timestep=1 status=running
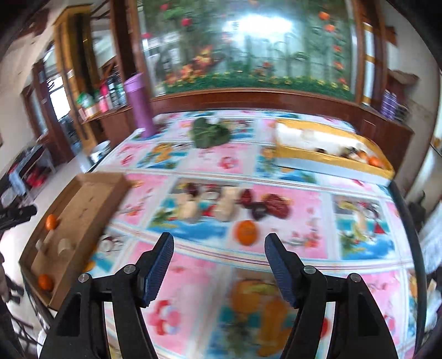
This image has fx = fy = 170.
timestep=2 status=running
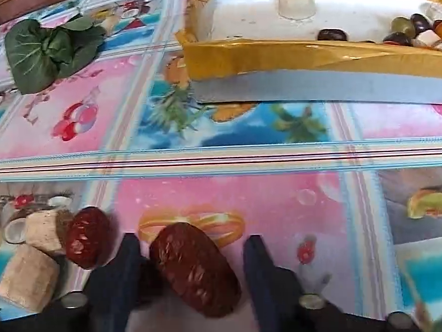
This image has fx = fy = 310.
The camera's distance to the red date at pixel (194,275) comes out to 117 millimeters.
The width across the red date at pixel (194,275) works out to 27 millimeters.
